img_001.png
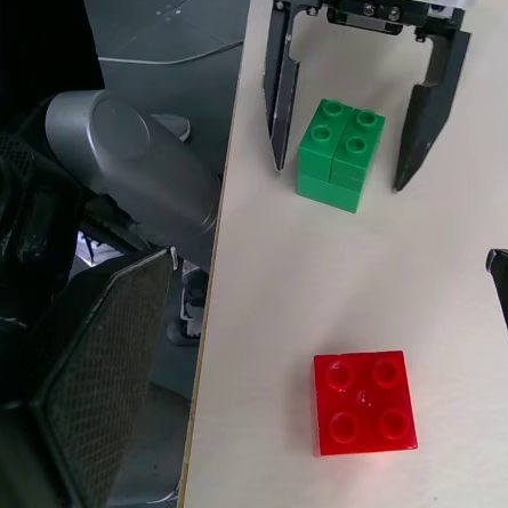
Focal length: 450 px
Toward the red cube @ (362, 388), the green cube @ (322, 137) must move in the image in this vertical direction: down.
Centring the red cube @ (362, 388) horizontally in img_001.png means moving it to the left.
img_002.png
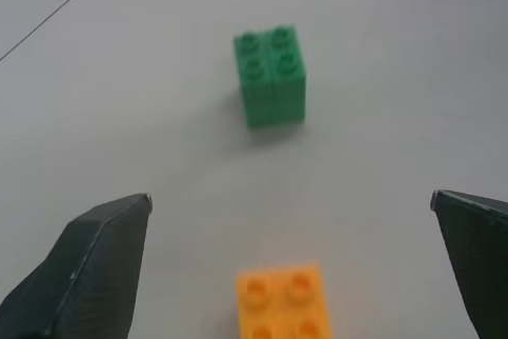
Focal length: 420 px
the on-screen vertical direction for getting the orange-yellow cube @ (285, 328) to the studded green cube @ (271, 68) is up
